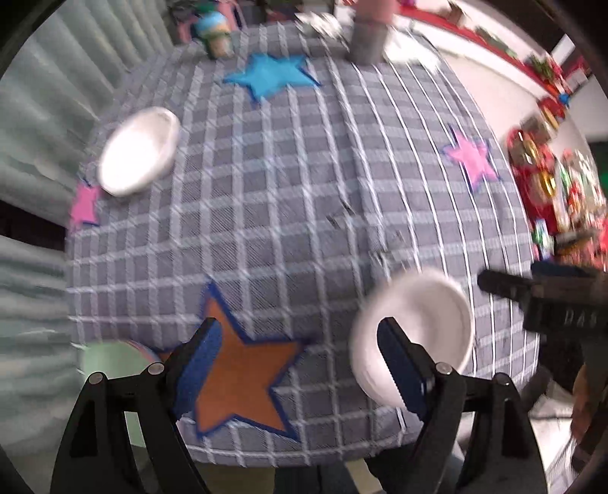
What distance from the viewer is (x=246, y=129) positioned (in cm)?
29.6

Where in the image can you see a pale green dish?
[114,361]

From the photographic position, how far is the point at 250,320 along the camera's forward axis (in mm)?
257

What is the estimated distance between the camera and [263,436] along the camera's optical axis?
0.23 meters

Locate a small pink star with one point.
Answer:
(84,207)

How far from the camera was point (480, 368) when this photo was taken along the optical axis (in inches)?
9.70

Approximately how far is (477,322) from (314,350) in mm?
240

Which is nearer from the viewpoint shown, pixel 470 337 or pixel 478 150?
pixel 470 337

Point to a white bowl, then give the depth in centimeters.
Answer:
[139,150], 28.4 centimeters

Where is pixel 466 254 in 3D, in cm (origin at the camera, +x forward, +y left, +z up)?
(27.4, -23.2, 0.2)

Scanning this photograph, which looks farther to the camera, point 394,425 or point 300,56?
point 300,56

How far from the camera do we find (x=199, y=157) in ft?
0.94

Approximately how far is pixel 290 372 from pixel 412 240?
0.724 feet

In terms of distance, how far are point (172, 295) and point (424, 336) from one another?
0.31 m

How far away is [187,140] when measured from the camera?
0.29m

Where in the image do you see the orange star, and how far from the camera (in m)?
(243,376), 0.245 m

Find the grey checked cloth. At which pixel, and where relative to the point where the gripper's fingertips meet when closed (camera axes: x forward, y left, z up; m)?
[304, 213], offset (0.148, -0.001, 0.086)

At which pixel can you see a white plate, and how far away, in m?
[414,331], 0.230 m

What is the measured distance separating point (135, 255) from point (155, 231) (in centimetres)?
4.5

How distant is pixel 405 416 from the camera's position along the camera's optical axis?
0.24 metres

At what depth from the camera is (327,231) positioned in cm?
27.6

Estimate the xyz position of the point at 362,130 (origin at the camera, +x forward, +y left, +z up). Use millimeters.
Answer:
(299, -86, 184)

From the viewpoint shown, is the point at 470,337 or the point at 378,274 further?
the point at 378,274
